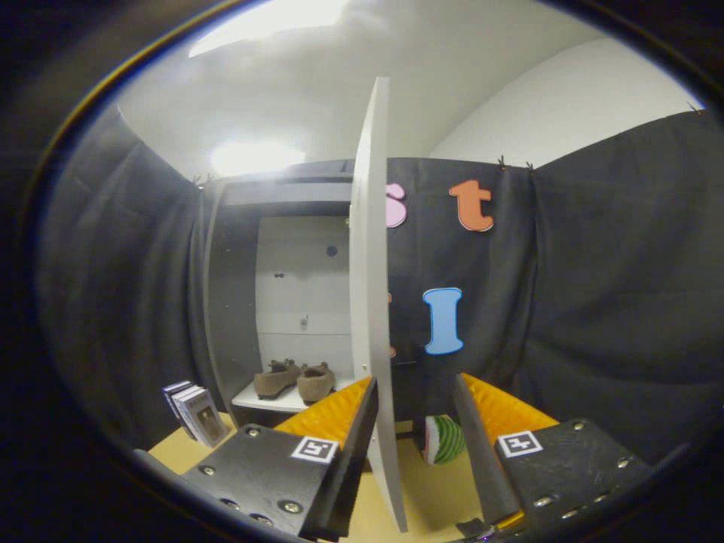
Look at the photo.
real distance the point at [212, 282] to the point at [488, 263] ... 38.9 inches.
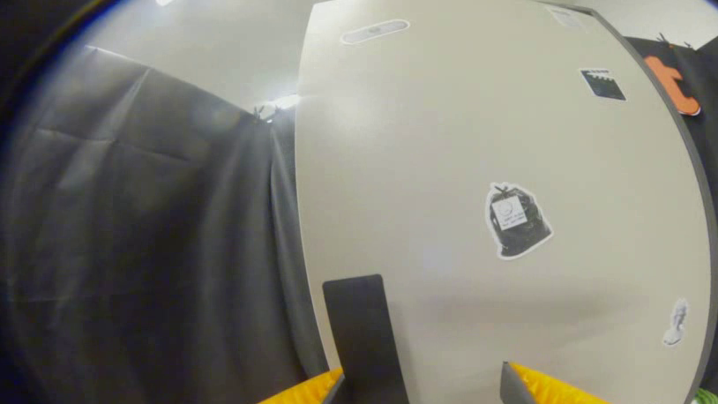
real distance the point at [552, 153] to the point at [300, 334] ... 34.3 inches.
